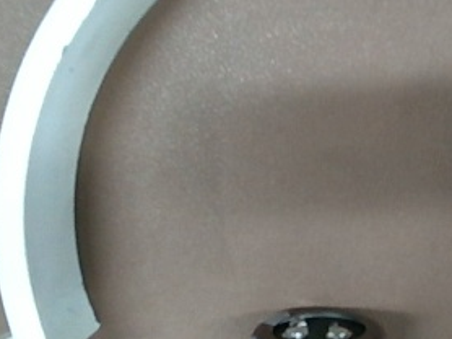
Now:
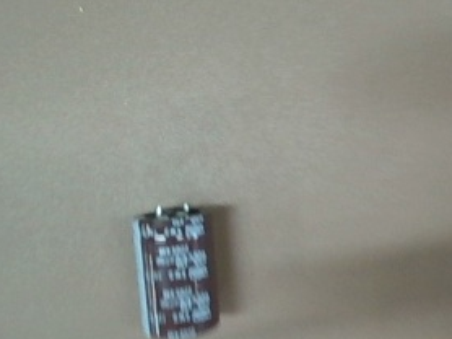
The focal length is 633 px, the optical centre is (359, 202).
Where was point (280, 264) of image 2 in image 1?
out of view
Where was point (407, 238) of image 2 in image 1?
out of view
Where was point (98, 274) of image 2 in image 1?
out of view
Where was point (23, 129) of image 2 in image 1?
out of view
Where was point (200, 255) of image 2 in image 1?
out of view
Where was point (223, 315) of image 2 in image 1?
out of view
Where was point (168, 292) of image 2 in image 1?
out of view
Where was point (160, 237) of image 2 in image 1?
out of view
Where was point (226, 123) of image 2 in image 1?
out of view
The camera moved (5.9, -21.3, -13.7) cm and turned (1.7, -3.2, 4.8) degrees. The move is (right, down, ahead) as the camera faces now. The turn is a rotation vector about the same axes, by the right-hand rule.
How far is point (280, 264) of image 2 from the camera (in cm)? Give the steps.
Same point in image 1: out of view, so can't triangulate
Depth: about 25.9 cm
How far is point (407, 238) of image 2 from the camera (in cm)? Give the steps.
Same point in image 1: out of view, so can't triangulate
Depth: about 25.3 cm
